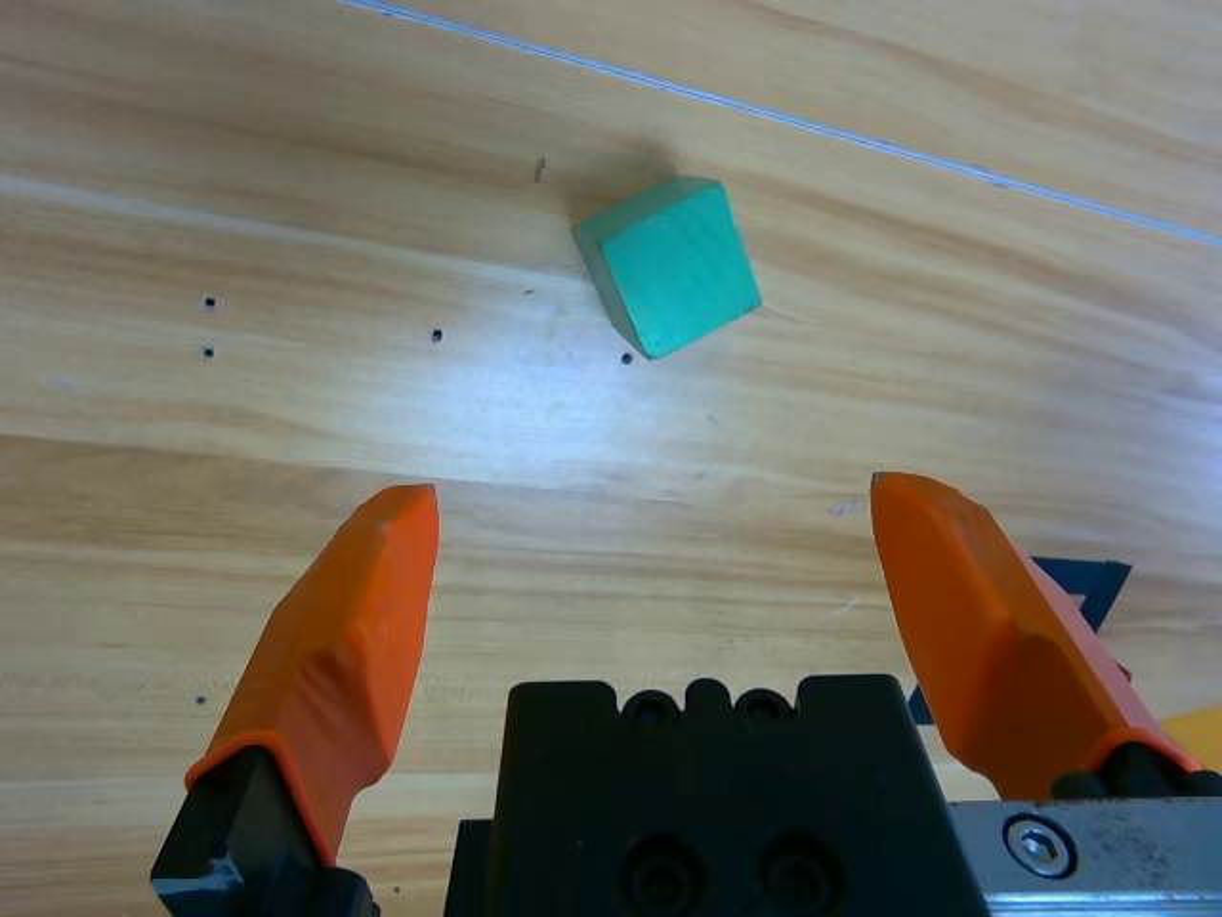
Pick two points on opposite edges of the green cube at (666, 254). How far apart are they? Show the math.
Actual size ≈ 5.2 cm
Endpoints: (638, 192), (704, 335)
Size in the image = √((704 - 638)² + (335 - 192)²) = 157 px
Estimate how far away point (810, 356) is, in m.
0.290
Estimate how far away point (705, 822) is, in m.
0.066
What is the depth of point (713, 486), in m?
0.301
